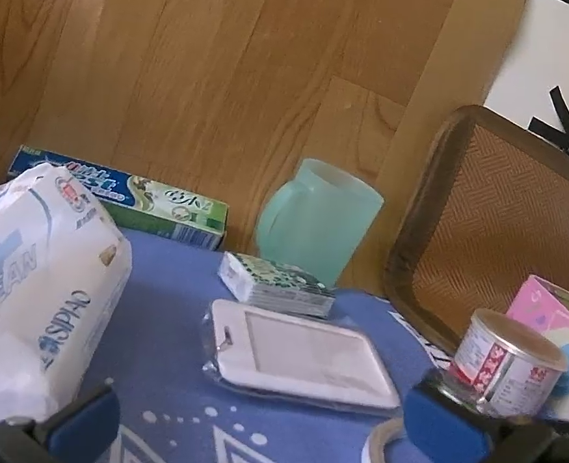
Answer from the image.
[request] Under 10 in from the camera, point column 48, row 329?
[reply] Yes.
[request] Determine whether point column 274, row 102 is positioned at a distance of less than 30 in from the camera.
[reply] Yes.
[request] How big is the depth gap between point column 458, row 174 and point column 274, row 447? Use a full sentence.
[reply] Relative to the camera, point column 458, row 174 is deeper than point column 274, row 447 by 11.8 in.
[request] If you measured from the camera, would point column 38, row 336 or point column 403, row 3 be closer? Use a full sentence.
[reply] Between point column 38, row 336 and point column 403, row 3, the lens is nearest to point column 38, row 336.
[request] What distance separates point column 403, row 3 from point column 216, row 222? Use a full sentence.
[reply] Measured point to point, point column 403, row 3 and point column 216, row 222 are 11.5 in apart.
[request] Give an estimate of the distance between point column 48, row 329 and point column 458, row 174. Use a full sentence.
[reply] The distance separating point column 48, row 329 and point column 458, row 174 is roughly 17.9 in.
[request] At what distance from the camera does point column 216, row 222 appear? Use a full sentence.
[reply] Measured from the camera, point column 216, row 222 is 16.7 in away.
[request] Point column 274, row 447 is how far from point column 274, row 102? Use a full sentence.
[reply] The Euclidean distance from point column 274, row 102 to point column 274, row 447 measures 13.7 in.
